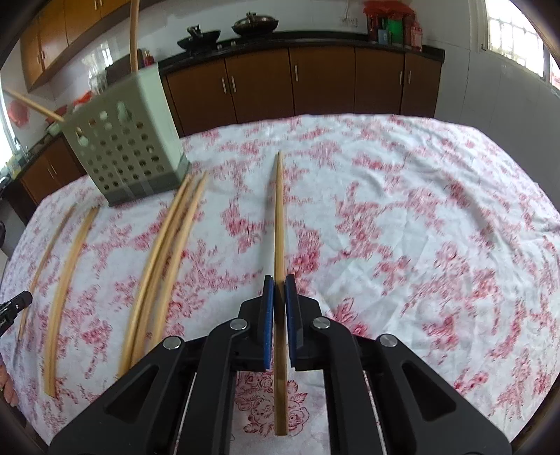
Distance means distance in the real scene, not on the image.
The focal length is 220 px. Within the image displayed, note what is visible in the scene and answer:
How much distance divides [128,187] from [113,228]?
5.2cm

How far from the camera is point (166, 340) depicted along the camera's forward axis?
65 millimetres

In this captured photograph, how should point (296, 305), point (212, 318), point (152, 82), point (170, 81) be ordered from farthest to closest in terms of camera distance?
1. point (170, 81)
2. point (152, 82)
3. point (212, 318)
4. point (296, 305)

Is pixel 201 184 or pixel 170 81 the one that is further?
pixel 170 81

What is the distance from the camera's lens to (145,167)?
200mm

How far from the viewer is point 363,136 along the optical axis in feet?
0.889

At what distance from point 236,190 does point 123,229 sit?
0.451ft

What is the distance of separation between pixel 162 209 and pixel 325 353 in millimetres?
208

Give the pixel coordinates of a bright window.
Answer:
(515, 31)

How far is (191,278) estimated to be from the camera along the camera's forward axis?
0.149 meters

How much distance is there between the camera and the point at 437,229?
15.2cm

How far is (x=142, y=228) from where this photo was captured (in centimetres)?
19.0

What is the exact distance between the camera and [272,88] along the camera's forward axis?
1.101 metres

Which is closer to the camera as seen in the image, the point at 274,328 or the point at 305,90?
the point at 274,328

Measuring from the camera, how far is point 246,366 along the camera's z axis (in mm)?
66

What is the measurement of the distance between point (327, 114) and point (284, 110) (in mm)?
289

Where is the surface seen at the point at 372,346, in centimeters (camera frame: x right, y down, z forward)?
(3.6, 4.6, 6.9)

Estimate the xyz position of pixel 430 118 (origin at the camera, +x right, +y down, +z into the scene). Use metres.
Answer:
(1.196, -0.870, 1.242)
